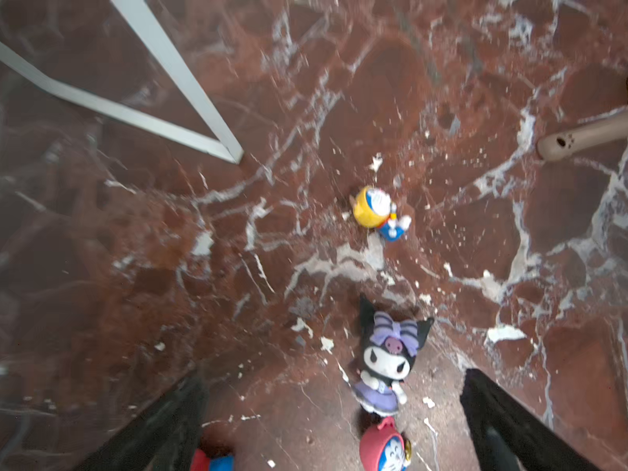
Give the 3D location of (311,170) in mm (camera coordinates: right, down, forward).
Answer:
(-1, -52, 228)

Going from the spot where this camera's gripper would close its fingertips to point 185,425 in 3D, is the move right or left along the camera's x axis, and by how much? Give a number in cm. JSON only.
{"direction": "left", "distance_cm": 4.7}

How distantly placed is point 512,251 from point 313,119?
0.195 meters

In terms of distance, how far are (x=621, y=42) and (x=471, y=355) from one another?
11.93 inches

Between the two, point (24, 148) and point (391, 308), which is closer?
point (391, 308)

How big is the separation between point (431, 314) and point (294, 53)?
0.250 meters

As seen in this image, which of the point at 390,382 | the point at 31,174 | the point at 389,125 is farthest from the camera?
the point at 31,174

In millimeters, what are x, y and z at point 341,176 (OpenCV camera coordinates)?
(24, -47, 224)

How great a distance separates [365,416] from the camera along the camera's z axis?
0.187m

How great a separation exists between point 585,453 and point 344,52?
1.147ft

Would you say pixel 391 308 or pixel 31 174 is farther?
pixel 31 174

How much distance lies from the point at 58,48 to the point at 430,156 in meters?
0.371

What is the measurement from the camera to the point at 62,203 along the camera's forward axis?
9.65 inches

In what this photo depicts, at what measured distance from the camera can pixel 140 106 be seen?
0.257 meters

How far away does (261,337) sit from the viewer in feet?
0.674

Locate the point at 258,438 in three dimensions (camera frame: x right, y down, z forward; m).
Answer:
(-0.038, 0.135, 0.192)

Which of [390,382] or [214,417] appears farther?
[214,417]

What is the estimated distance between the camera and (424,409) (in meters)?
0.183

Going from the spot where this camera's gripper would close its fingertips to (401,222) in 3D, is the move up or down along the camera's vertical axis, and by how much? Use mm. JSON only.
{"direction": "up", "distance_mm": 60}

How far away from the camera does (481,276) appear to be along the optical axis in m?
0.197

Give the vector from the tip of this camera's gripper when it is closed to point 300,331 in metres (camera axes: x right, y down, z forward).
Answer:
(-0.016, 0.018, 0.109)

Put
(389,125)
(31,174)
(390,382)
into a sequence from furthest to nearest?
(31,174)
(389,125)
(390,382)

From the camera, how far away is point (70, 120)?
261 millimetres

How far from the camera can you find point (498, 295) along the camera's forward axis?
193 millimetres

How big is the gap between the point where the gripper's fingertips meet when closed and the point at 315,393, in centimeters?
11.5

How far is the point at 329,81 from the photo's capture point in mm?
243

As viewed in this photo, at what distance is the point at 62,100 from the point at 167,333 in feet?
0.758
